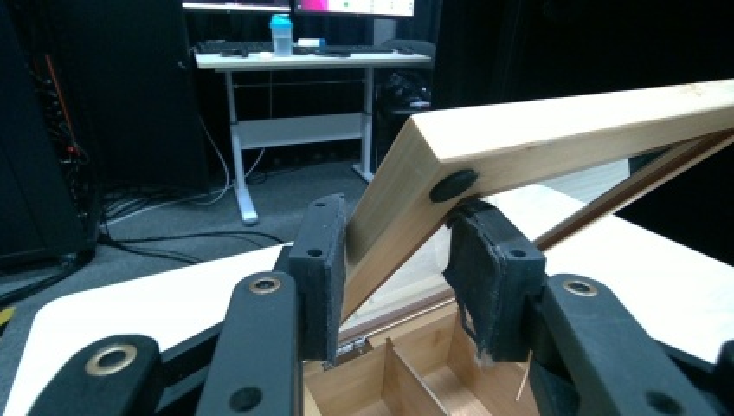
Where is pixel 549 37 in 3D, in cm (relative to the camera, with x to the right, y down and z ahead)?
(68.9, -64.5, 141.0)

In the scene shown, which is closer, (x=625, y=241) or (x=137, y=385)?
(x=137, y=385)

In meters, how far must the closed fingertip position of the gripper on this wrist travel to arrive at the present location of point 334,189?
2.13

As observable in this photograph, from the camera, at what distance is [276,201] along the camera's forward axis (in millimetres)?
2056

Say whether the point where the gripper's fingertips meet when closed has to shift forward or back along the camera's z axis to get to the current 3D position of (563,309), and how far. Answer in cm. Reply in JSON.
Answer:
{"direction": "back", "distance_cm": 5.0}

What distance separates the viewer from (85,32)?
5.207 ft

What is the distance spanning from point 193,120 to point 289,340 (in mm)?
1935

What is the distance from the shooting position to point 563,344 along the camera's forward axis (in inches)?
2.40

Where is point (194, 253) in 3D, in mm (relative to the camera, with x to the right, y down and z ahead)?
(-733, 194, 1593)

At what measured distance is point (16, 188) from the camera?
1.26m

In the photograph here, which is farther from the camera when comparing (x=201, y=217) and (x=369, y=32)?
(x=369, y=32)

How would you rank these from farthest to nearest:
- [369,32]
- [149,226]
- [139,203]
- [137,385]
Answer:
[369,32], [139,203], [149,226], [137,385]

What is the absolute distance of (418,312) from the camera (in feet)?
1.00

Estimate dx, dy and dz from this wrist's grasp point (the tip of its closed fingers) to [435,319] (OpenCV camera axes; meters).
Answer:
(0.045, 0.082, 0.187)

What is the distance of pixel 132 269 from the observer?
1.48 metres

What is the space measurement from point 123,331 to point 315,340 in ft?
1.31

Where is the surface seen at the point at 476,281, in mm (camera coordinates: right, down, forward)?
(25, 16, 84)

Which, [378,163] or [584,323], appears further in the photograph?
[378,163]

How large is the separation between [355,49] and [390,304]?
6.085ft

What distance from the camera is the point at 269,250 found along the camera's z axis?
0.51 meters

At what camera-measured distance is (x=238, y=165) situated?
2001mm

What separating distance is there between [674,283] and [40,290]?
1.79 metres

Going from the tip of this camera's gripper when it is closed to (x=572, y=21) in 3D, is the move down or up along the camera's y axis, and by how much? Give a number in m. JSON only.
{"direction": "up", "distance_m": 0.672}

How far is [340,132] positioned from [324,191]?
0.39 m

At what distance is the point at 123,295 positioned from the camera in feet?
1.37

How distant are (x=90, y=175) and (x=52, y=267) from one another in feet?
1.78

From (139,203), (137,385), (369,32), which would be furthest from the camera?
(369,32)
